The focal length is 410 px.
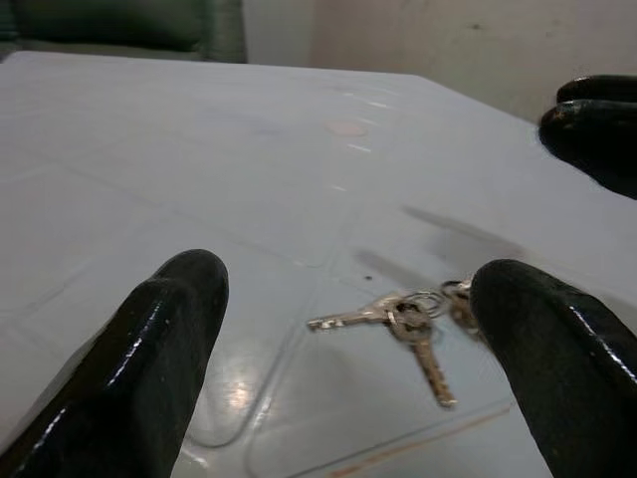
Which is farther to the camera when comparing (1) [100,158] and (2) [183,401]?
(1) [100,158]

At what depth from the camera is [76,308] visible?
173 millimetres

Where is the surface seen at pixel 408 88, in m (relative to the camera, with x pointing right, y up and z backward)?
(0.160, 0.281, -0.759)

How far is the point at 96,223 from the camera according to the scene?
0.761 ft

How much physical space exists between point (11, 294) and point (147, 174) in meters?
0.140

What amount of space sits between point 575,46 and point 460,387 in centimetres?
96.5

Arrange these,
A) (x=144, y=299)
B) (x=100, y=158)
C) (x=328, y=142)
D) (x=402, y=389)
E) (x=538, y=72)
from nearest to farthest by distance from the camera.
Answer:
(x=144, y=299), (x=402, y=389), (x=100, y=158), (x=328, y=142), (x=538, y=72)

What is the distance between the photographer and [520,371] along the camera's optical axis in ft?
0.271

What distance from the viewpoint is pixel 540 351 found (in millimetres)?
76

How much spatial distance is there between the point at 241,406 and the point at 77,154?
0.871 feet

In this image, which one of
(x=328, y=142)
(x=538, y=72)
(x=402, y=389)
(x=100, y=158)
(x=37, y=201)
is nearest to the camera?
(x=402, y=389)

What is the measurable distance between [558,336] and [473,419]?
0.094m

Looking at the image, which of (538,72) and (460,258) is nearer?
(460,258)

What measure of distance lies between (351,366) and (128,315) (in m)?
0.115

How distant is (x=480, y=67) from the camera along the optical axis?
3.392 feet

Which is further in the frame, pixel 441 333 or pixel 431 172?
pixel 431 172

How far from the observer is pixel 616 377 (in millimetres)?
60

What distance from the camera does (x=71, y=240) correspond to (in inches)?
8.45

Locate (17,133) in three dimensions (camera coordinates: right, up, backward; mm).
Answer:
(-256, 87, -334)

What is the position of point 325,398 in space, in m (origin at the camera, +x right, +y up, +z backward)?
(0.001, -0.060, -0.150)

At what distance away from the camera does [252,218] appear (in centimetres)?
25.9

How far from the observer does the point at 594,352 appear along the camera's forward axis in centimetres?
6.3
